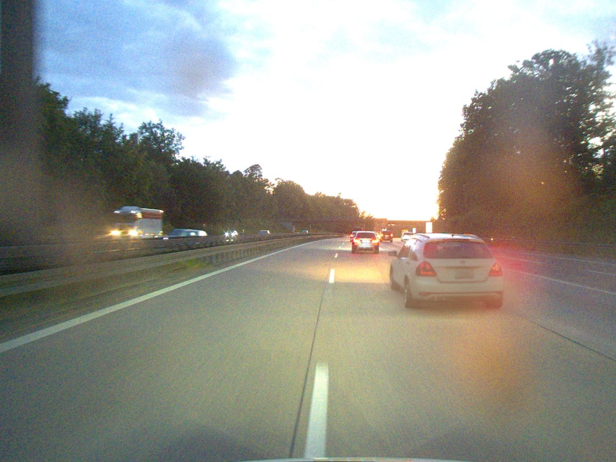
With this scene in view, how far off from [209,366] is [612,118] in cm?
8363

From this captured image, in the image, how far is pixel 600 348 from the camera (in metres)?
8.02

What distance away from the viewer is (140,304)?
12633 millimetres

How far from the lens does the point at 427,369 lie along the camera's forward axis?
6.78 metres

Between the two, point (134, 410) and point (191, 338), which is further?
point (191, 338)

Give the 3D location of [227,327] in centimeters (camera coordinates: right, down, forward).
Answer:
(-124, 142, 965)

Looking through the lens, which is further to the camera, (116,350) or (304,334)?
(304,334)

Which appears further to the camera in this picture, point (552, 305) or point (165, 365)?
point (552, 305)

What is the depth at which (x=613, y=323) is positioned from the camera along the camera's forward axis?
33.5ft

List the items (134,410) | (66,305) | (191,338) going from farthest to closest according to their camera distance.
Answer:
1. (66,305)
2. (191,338)
3. (134,410)

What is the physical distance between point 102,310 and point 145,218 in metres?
65.8

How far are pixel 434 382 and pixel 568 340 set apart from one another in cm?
348

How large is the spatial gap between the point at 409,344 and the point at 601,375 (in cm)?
254

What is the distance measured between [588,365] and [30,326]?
26.1 feet

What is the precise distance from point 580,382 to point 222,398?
355cm

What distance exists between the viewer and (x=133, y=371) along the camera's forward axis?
22.0 feet

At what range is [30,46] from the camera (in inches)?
475

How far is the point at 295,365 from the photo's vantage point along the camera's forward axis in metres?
7.03

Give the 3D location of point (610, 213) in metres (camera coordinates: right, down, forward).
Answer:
(25.99, -1.42, 52.63)

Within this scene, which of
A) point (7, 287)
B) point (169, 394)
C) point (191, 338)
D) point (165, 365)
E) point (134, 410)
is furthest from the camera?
point (7, 287)

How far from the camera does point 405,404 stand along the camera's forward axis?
5359 mm

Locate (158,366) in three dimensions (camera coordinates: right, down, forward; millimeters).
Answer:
(-1638, 1414, 6889)

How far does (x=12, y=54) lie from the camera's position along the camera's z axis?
11.6 meters
